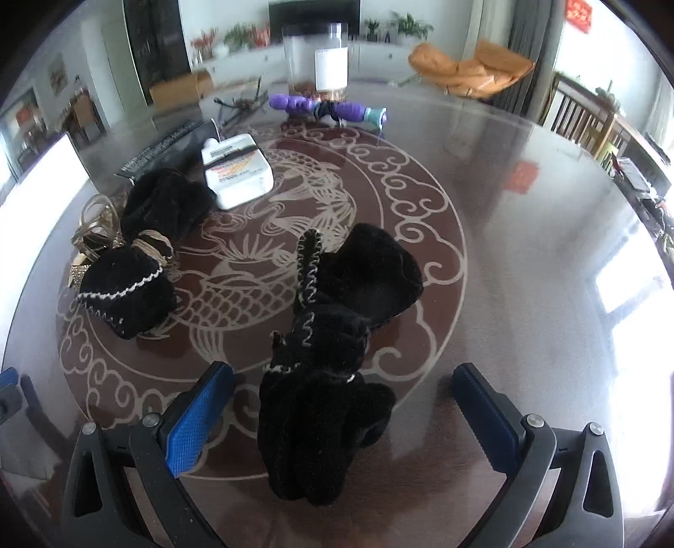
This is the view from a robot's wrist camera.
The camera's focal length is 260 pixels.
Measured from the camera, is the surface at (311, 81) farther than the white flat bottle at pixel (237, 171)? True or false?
True

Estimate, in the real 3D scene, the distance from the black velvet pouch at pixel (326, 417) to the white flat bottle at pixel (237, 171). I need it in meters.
0.182

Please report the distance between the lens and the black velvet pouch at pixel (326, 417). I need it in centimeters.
7.2

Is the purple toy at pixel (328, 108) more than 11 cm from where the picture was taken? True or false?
True

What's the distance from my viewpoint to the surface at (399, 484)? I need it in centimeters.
9.1

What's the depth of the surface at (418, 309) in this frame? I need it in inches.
5.4

